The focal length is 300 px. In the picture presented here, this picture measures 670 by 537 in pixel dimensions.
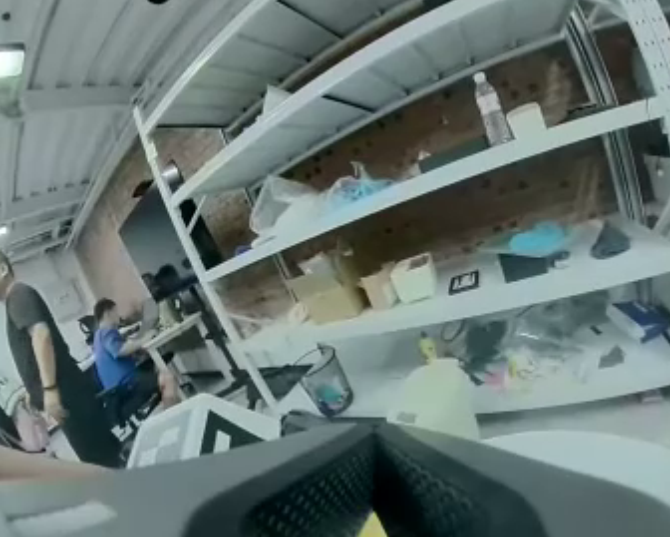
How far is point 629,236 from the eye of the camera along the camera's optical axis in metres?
0.722

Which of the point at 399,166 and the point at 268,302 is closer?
the point at 399,166

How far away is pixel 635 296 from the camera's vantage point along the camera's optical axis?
0.975 meters

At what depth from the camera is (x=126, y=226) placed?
7.198 feet

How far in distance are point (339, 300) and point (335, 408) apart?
536 millimetres

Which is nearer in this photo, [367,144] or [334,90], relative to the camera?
[334,90]

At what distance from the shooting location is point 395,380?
1.369 m

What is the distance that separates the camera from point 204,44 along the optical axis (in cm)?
178.1

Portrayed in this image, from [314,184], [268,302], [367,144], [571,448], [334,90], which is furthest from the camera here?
[268,302]

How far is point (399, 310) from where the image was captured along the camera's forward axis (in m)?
1.085

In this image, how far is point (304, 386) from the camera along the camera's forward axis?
4.397 ft

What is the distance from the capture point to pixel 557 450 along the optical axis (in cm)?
27.3

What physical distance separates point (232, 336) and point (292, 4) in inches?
60.84

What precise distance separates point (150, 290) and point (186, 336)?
884 millimetres

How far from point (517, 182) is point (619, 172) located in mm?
444

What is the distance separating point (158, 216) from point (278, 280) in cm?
92.3

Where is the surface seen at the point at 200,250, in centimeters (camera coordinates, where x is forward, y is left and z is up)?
(166.0, 75.7, 10.2)

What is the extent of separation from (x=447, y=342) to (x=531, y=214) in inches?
28.91

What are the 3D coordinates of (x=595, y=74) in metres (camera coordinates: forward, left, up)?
(0.814, -0.992, 0.786)

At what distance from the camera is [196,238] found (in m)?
1.647

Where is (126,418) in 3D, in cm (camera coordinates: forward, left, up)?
(203.1, 166.6, -114.3)

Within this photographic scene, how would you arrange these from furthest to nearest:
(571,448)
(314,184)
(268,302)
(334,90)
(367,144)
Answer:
(268,302) → (314,184) → (367,144) → (334,90) → (571,448)
